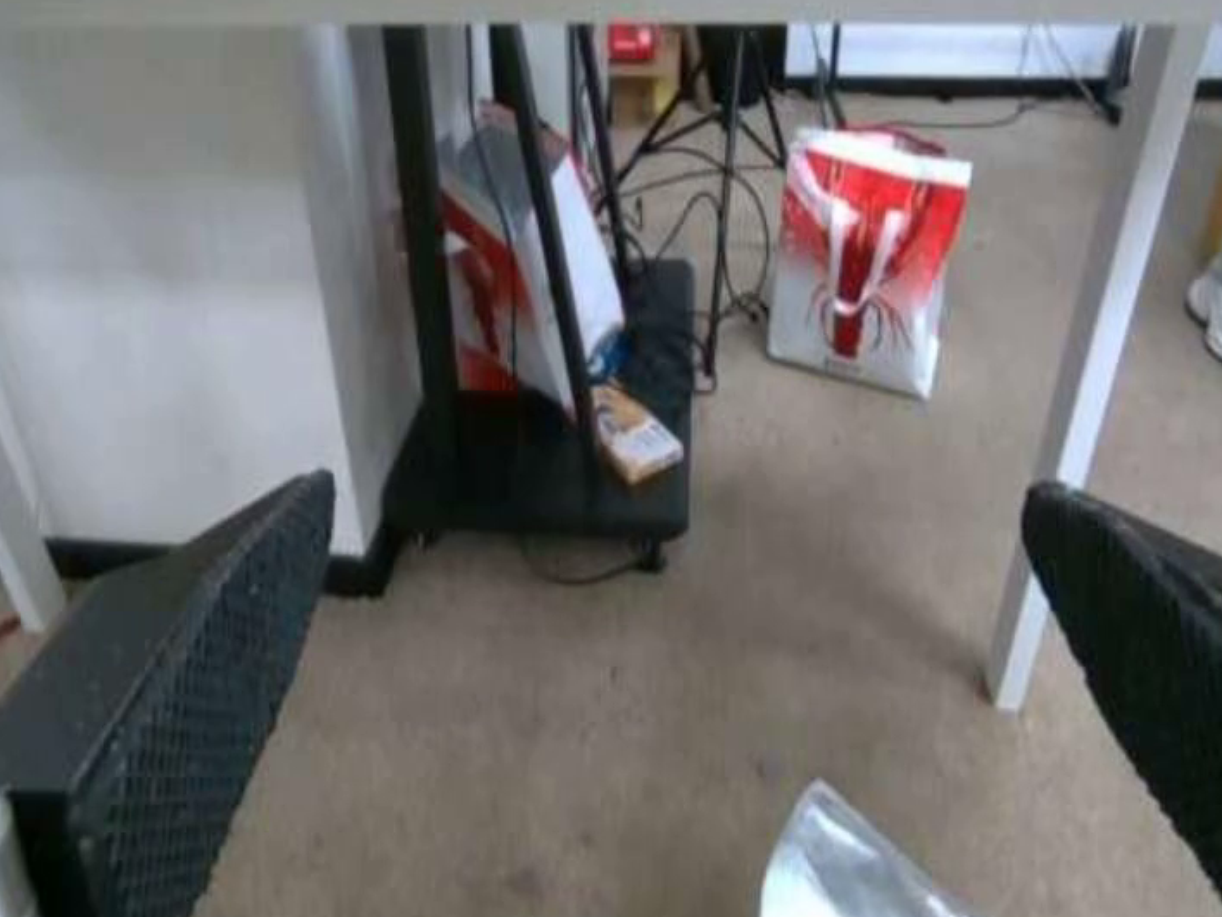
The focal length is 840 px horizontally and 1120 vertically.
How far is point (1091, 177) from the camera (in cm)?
218.6
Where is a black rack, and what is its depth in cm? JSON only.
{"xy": [489, 461], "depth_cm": 117.8}
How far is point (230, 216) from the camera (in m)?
0.909
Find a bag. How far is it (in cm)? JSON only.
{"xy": [874, 197], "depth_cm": 133.3}
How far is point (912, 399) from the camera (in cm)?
143.0
